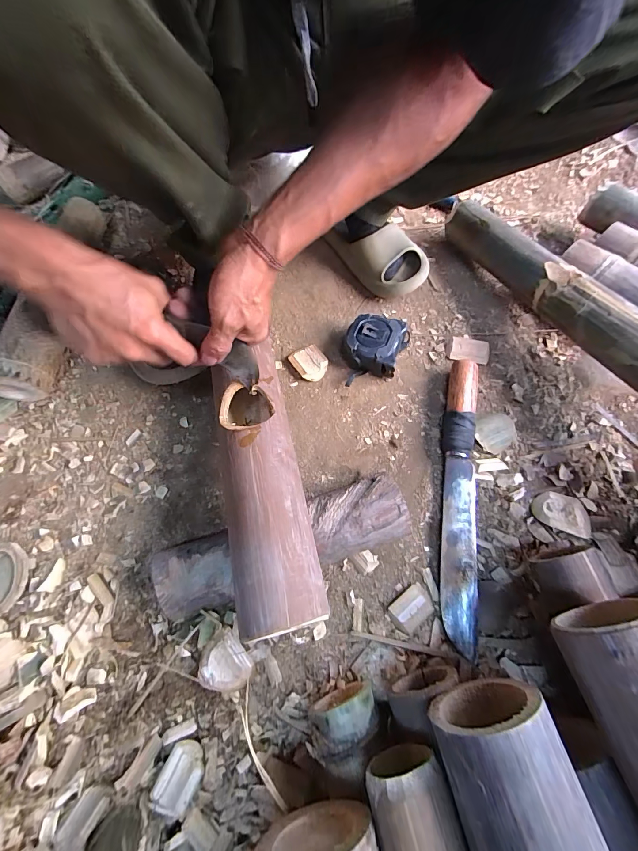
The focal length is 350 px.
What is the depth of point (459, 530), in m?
0.40
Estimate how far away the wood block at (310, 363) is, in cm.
51.1
